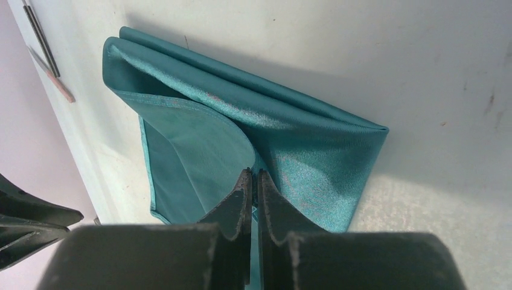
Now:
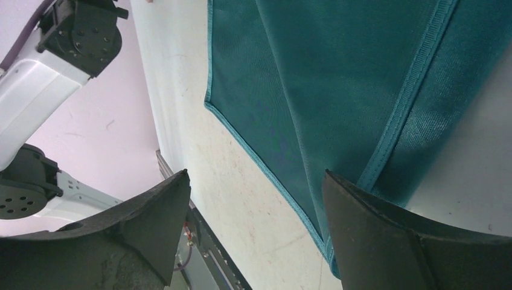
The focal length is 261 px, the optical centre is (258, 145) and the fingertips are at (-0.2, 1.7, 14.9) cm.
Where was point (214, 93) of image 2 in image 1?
[159, 205]
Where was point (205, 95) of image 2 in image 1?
[150, 204]
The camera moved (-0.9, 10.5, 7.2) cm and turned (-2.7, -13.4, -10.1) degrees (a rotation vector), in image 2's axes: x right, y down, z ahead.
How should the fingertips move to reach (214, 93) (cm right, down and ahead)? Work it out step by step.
In image 1: (159, 205)
Lens distortion: small
With the camera's turn undone = (159, 205) rotated by (2.7, 13.4, 10.1) degrees = (217, 177)
Parallax in y = 177 - 93 = 84 px
Pixels from centre = 177 - 145 = 32 px
Depth = (focal length * move down - pixels from centre * move ahead) / parallax = (261 * 10.5 - 32 * 7.2) / 84 = (2740.5 - 230.4) / 84 = 2510.1 / 84 = 29.9 cm
Right of the camera = (x - centre x) * depth / focal length = (214 - 258) * 29.9 / 261 = -5.0 cm
Down from the camera = (y - centre y) * depth / focal length = (93 - 145) * 29.9 / 261 = -6.0 cm
From the fingertips = (right, down, depth) - fingertips = (-5.0, -6.0, 29.9) - (-0.2, 1.7, 14.9) = (-4.8, -7.7, 15.0) cm
Between the fingers? no
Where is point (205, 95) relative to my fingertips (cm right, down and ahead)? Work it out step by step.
In image 1: (150, 204)
Lens distortion: small
With the camera's turn undone = (150, 204) rotated by (2.7, 13.4, 10.1) degrees = (210, 175)
Parallax in y = 175 - 95 = 80 px
Pixels from centre = 175 - 145 = 30 px
Depth = (focal length * move down - pixels from centre * move ahead) / parallax = (261 * 10.5 - 30 * 7.2) / 80 = (2740.5 - 216) / 80 = 2524.5 / 80 = 31.6 cm
Right of the camera = (x - centre x) * depth / focal length = (205 - 258) * 31.6 / 261 = -6.4 cm
Down from the camera = (y - centre y) * depth / focal length = (95 - 145) * 31.6 / 261 = -6.1 cm
From the fingertips = (right, down, depth) - fingertips = (-6.4, -6.1, 31.6) - (-0.2, 1.7, 14.9) = (-6.2, -7.8, 16.7) cm
Between the fingers? no
